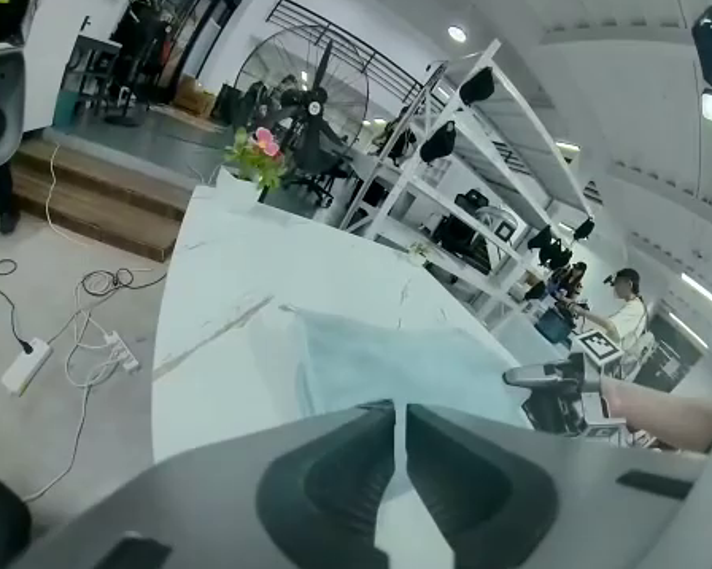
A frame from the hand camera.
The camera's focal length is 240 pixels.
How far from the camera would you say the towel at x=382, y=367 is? 0.29 metres
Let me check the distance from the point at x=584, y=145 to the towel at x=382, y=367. 3.44 metres
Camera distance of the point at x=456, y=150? 1.68 metres
